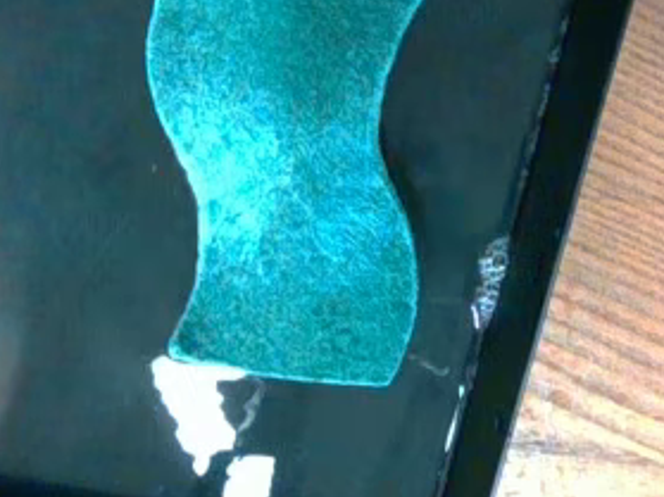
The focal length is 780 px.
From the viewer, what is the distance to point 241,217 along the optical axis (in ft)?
0.74

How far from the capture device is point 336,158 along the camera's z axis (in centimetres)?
22.3

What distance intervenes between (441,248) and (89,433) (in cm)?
12.8

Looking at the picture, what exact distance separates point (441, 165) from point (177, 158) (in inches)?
3.11

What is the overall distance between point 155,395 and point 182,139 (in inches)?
3.25

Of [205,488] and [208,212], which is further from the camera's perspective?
[205,488]

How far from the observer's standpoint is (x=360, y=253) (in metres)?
0.22

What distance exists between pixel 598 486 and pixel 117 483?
0.536 feet

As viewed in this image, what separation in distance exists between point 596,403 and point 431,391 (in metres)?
0.06

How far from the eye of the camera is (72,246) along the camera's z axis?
9.69 inches

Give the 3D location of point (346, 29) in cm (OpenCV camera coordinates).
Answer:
(0.5, -6.0, 22.0)

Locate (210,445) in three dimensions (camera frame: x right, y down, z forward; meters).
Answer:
(-0.039, 0.065, 0.256)

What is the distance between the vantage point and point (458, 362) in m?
0.25

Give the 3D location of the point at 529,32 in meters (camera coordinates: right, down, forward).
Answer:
(0.060, -0.065, 0.231)

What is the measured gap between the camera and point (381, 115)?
0.24 m

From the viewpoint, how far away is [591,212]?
0.798 ft

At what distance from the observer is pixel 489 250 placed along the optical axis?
242 mm

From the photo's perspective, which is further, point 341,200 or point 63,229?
point 63,229

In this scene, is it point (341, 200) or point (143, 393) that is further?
point (143, 393)

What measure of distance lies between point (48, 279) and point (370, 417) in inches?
4.27

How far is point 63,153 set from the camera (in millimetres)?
241
